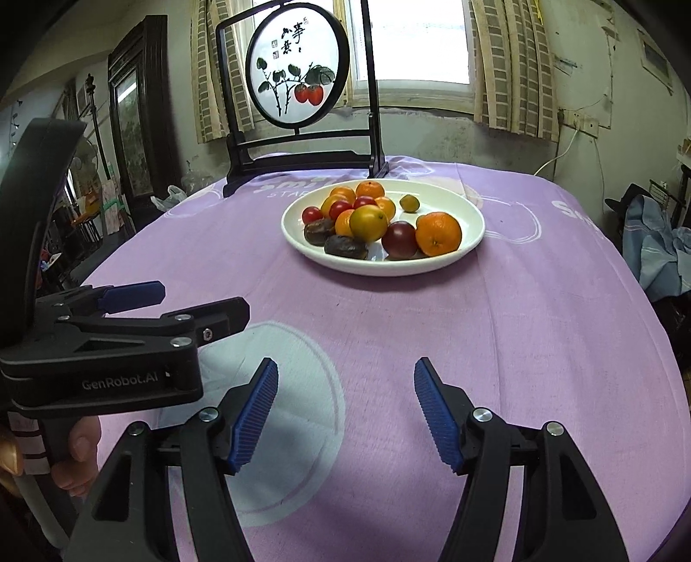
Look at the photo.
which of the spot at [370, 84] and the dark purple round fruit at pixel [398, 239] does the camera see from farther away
the spot at [370, 84]
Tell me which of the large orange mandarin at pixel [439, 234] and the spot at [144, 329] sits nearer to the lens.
the spot at [144, 329]
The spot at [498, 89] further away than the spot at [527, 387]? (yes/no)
yes
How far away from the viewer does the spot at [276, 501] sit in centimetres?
about 12.0 cm
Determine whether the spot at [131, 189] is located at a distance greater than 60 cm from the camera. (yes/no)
yes
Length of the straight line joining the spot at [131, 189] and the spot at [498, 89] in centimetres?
about 212.8 cm
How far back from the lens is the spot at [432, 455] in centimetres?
about 13.6 cm
